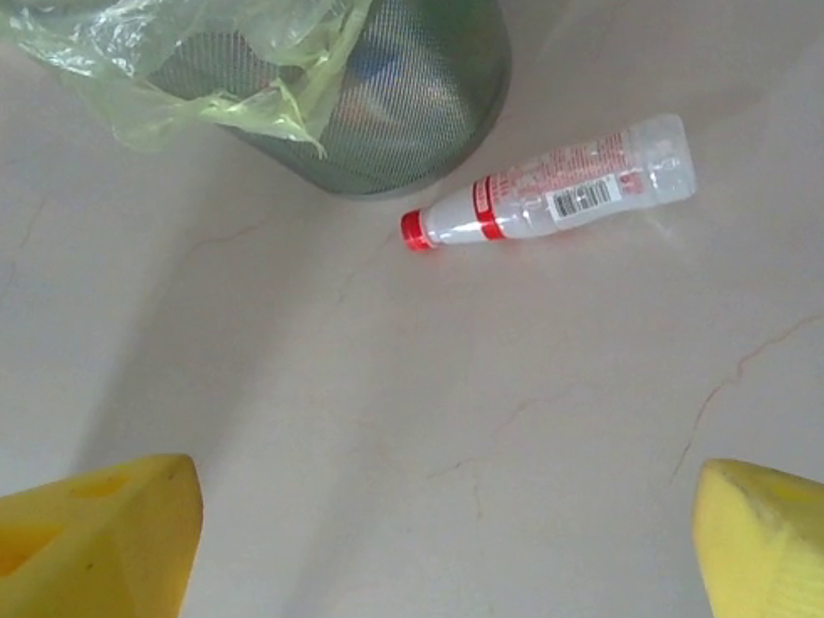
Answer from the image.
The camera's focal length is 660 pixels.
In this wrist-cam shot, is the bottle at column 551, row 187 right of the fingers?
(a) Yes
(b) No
a
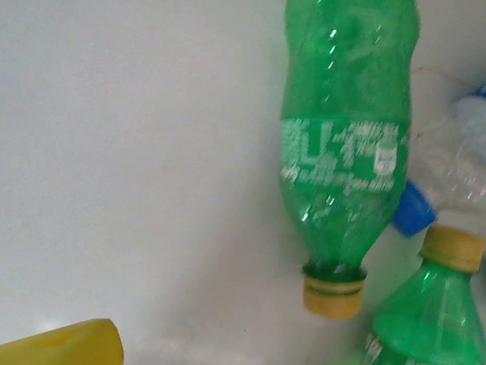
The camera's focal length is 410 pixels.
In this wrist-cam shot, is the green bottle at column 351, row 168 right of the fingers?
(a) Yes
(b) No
a
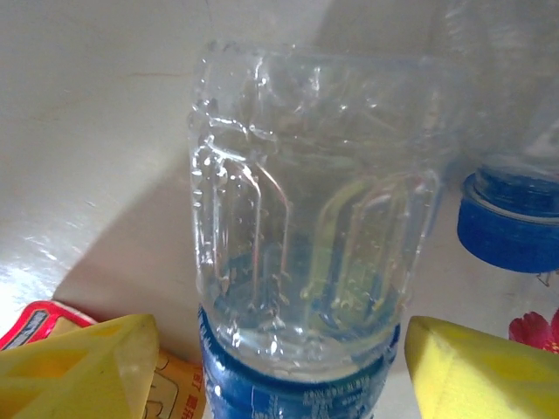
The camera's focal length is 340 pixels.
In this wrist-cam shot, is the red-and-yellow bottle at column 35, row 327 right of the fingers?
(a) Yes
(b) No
b
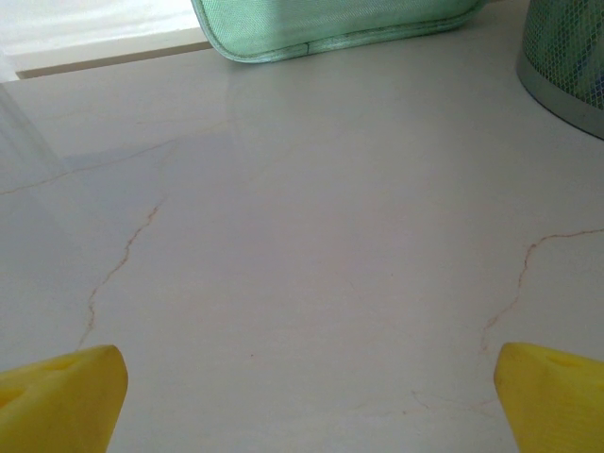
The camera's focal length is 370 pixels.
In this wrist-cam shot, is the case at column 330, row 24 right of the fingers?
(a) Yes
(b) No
a
